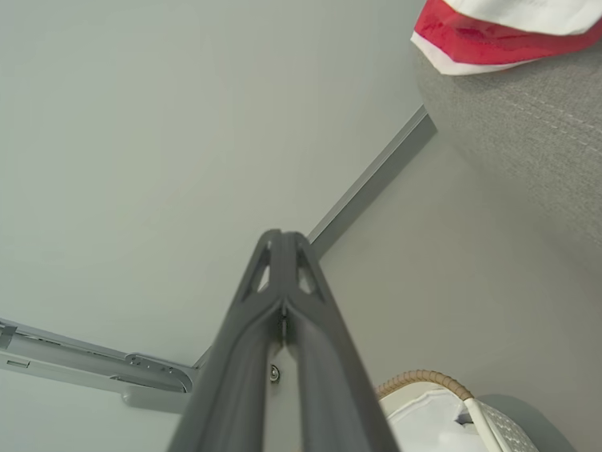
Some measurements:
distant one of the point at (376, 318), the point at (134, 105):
the point at (376, 318)
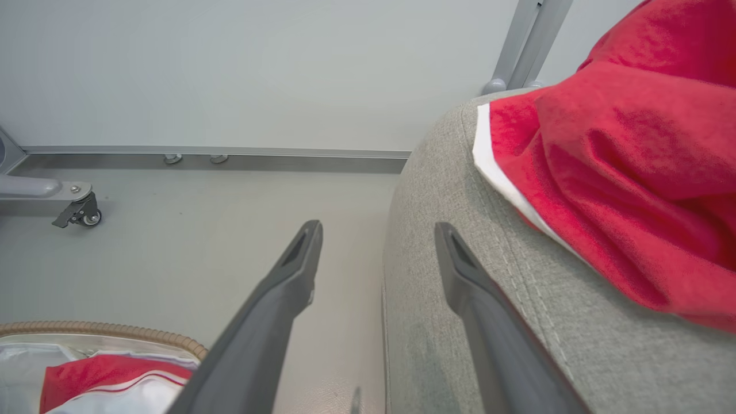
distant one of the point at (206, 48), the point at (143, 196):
the point at (143, 196)
